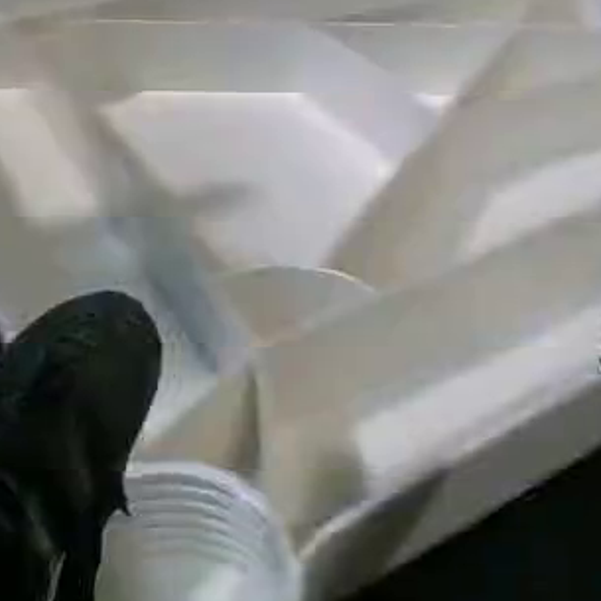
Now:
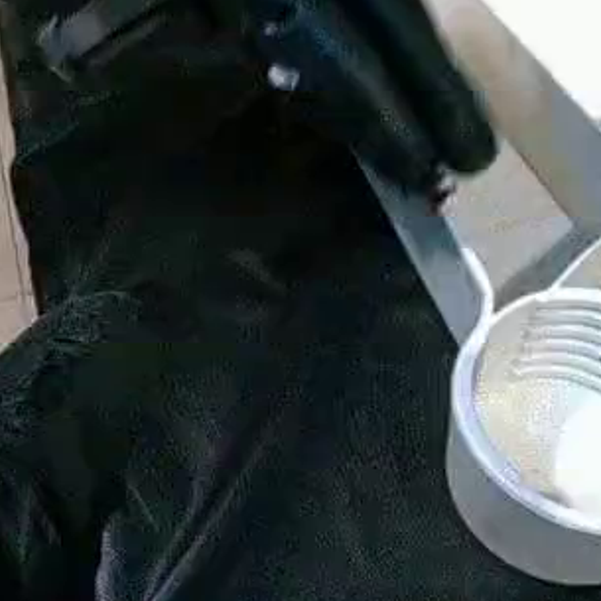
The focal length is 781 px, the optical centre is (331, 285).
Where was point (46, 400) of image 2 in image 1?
on the gripper
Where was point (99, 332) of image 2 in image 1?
on the gripper
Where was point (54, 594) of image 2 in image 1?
on the gripper
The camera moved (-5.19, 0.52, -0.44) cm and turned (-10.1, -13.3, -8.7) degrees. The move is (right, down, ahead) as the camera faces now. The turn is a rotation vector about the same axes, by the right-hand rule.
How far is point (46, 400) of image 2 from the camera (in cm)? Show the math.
In image 1: it moves with the camera, so can't triangulate
Depth ≈ 7.6 cm
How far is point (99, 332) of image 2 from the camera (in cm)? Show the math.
In image 1: it moves with the camera, so can't triangulate
Depth ≈ 8.8 cm
